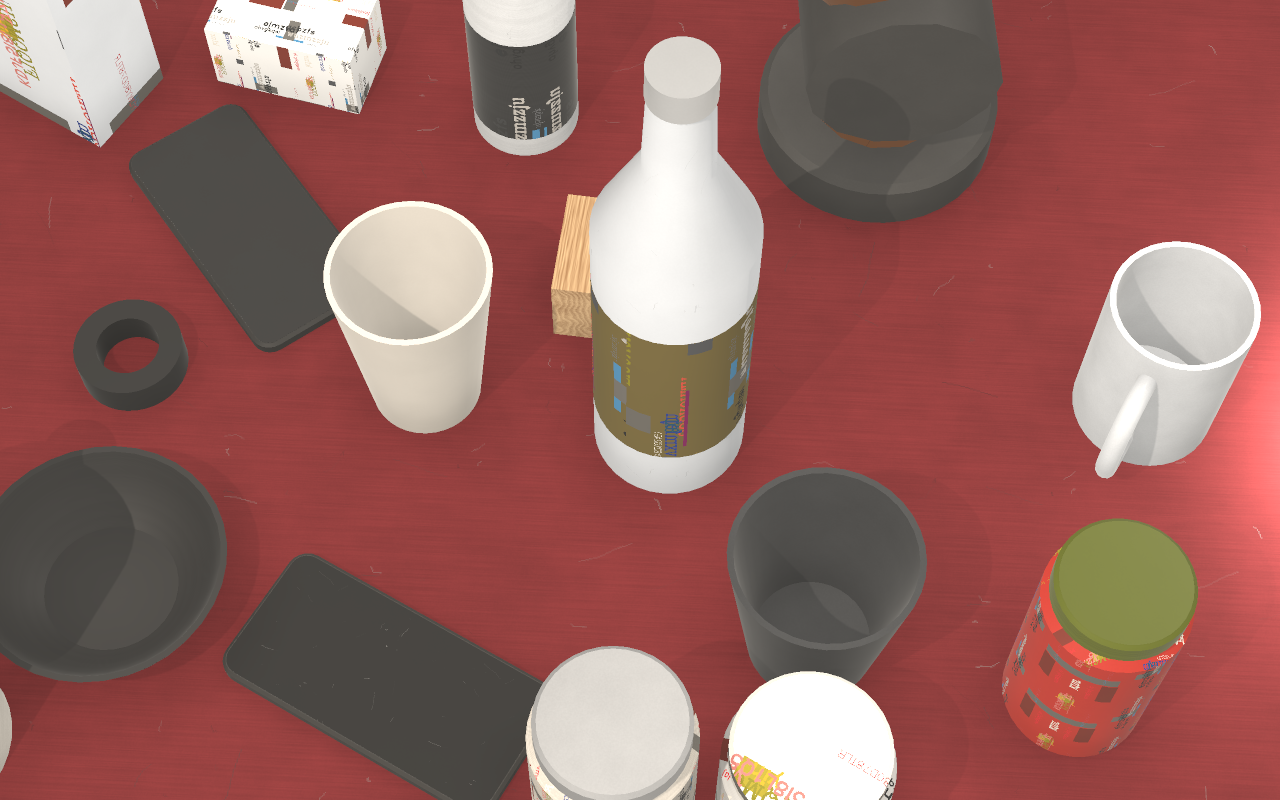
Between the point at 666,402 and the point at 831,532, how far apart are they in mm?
102

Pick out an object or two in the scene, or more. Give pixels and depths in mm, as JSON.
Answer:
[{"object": "bowl", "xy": [105, 563], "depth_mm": 1072}]

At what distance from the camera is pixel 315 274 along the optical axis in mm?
1146

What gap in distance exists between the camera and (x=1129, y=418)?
40.33 inches

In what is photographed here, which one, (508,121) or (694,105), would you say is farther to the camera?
(508,121)

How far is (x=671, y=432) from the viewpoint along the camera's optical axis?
3.404 feet

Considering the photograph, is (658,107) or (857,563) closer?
(658,107)

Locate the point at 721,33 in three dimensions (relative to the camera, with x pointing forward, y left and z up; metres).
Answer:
(1.233, -0.046, 0.207)

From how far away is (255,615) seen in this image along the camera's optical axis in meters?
1.055

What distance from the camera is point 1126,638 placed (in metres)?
0.916

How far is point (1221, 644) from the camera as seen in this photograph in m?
1.059

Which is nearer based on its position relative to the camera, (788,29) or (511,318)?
(511,318)

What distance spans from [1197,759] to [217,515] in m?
0.480

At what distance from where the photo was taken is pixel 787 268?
1.159 m

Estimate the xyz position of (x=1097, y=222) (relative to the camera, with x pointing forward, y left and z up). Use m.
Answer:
(1.174, -0.246, 0.095)

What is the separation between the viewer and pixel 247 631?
1.051 metres

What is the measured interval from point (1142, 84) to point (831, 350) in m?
0.249

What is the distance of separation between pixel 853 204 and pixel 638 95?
0.467 feet
